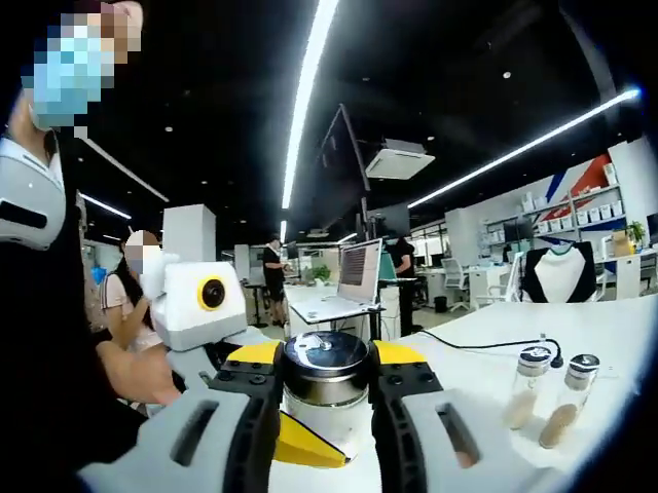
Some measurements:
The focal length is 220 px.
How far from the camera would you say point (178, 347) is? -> about 4.5 in
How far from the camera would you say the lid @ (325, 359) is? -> about 3.7 in
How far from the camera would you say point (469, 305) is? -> about 121.6 in
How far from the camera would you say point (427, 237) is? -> about 225.6 in
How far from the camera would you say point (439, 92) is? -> about 73.8 in
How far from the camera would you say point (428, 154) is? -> about 113.7 in
